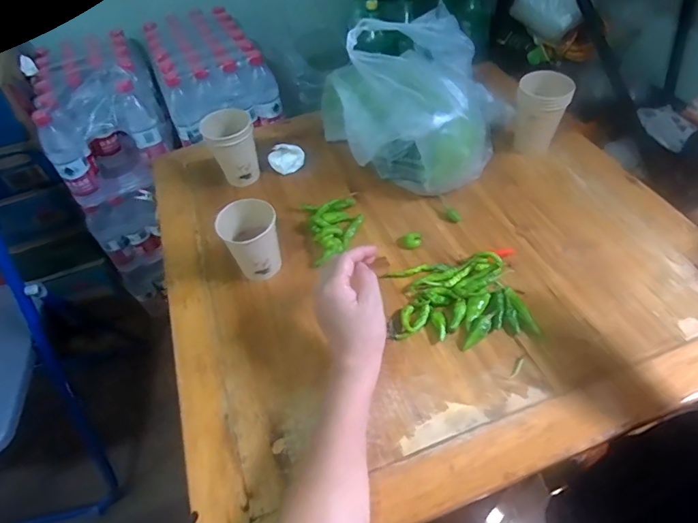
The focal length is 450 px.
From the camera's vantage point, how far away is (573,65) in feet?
4.326

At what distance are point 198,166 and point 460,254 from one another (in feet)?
1.503

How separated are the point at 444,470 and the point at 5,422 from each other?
802mm

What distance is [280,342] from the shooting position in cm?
52.2

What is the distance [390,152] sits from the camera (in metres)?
0.675

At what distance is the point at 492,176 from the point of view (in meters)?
0.676

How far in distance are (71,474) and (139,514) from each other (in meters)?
0.306

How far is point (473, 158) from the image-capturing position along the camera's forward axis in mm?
635

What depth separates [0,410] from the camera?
80.0cm

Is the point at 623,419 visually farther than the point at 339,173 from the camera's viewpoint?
No

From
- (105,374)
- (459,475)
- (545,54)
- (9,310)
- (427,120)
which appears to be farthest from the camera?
(545,54)

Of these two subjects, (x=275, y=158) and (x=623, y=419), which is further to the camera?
(x=275, y=158)

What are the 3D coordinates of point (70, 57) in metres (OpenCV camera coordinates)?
(-0.636, -0.466, 1.019)

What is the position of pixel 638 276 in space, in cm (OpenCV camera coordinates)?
(35.3, 1.9, 54.4)

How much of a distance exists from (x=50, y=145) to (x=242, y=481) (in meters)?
0.837

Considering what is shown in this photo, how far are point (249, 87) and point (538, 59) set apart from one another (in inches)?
36.65

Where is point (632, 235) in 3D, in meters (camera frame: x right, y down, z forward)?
(0.370, -0.033, 0.583)

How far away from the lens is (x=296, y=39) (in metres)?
1.323

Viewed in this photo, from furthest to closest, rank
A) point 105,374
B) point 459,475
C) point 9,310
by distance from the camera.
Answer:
point 105,374 > point 9,310 > point 459,475

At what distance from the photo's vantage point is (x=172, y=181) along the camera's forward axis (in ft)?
2.439

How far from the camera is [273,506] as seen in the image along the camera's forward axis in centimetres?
40.8

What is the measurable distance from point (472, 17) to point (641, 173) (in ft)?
2.092

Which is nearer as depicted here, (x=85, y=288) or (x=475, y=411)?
(x=475, y=411)
